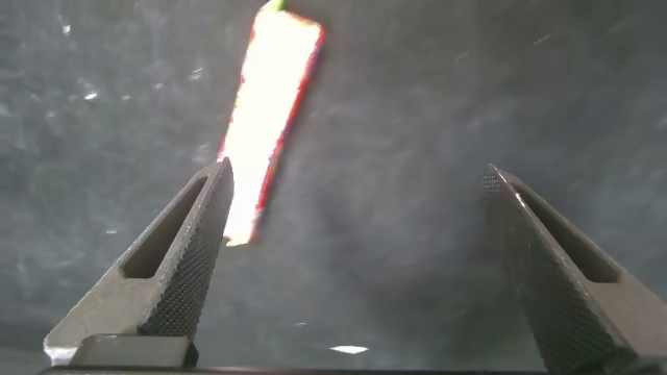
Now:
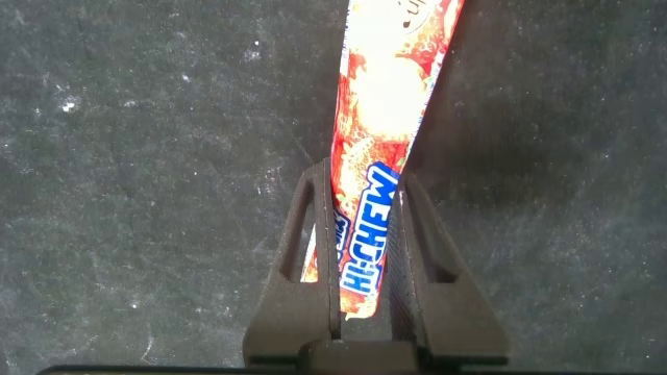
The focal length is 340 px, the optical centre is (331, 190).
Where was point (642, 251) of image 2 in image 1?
[425, 216]
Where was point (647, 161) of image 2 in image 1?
[415, 158]
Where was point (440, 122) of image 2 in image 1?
[299, 123]
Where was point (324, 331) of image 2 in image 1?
on the gripper
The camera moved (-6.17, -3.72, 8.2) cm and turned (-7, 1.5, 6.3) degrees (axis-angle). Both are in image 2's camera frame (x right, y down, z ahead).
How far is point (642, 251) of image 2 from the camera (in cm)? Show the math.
Same point in image 1: (425, 216)
Lens distortion: small
Corrected for the turn = (425, 216) rotated by (7, -1.5, -6.3) degrees = (415, 165)
Disparity in x = 415 - 642 = -227 px
Pixels from centre = 415 - 331 = 84 px
Depth = (focal length * move right - pixels from centre * move ahead) / disparity = (340 * (-6.17) - 84 * 8.2) / (-227) = (-2097.8 - 688.8) / (-227) = -2786.6 / (-227) = 12.3 cm
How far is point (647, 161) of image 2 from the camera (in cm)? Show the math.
Same point in image 1: (415, 158)
Lens distortion: small
Corrected for the turn = (415, 158) rotated by (7, -1.5, -6.3) degrees = (401, 107)
Disparity in x = 401 - 647 = -246 px
Pixels from centre = 401 - 331 = 70 px
Depth = (focal length * move right - pixels from centre * move ahead) / disparity = (340 * (-6.17) - 70 * 8.2) / (-246) = (-2097.8 - 574) / (-246) = -2671.8 / (-246) = 10.9 cm
